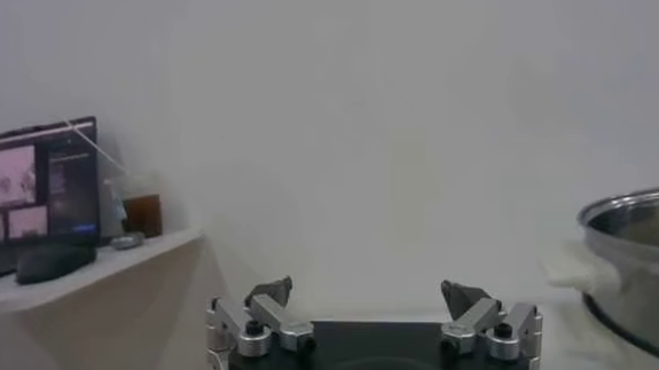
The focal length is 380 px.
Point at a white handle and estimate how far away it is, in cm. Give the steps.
Location: (579, 270)
Endpoints: (541, 258), (617, 274)
Span in pixels = √((617 − 541)² + (274 − 258)²) = 78 px
True span ≈ 5.7 cm
Depth = focal length × true span / span in pixels = 380 × 5.7 / 78 = 27.8 cm
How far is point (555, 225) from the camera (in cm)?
61.9
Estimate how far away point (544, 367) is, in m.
0.475
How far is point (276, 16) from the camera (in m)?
0.681
